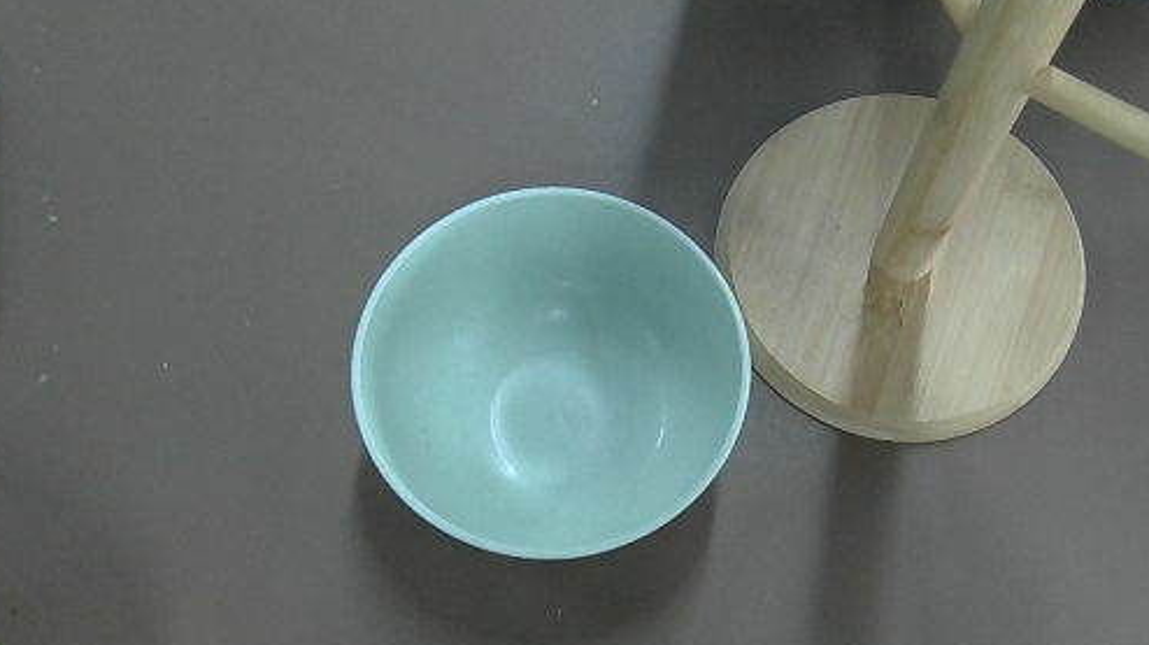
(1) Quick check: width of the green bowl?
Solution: ~13.3 cm
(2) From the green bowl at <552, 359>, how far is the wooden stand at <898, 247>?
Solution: ~13.8 cm
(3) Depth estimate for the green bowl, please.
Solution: ~41.4 cm
